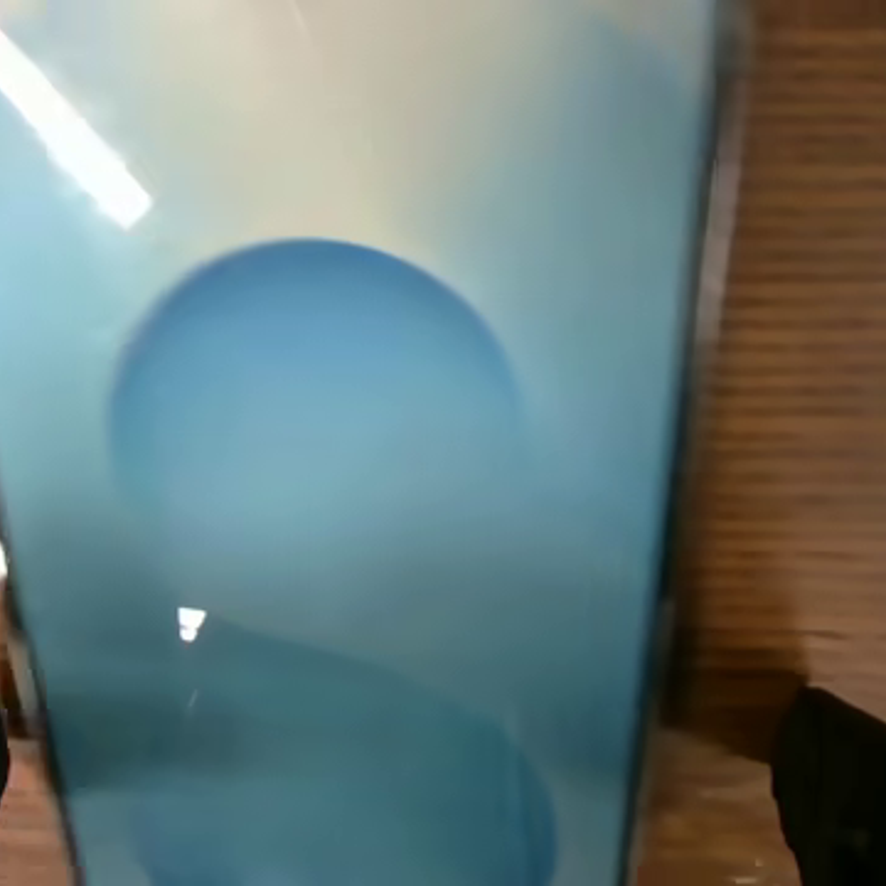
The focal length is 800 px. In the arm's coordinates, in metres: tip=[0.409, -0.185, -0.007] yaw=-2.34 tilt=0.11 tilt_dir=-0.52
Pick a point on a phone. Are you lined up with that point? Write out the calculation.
Phone: at (316, 217)
Spot straight below the gripper: (394, 723)
Error right in the picture: about -0.007 m
Error up in the picture: about 0.059 m
Picture right, in the arm's axes = (cos(yaw), sin(yaw)) = (cos(-2.34), sin(-2.34)) = (-0.696, -0.718)
Picture up, in the arm's axes = (-sin(yaw), cos(yaw)) = (0.718, -0.696)
Move = error right * picture right + error up * picture up = -0.007 * (-0.696, -0.718) + 0.059 * (0.718, -0.696) = (0.047, -0.036) m
New position = tip + move = (0.409, -0.185) + (0.047, -0.036) = (0.456, -0.221) m
Length of the move = sqrt(0.047^2 + (-0.036)^2) = 0.059 m
Lined up (within 0.02 m)? 0.059 >= 0.02, so no
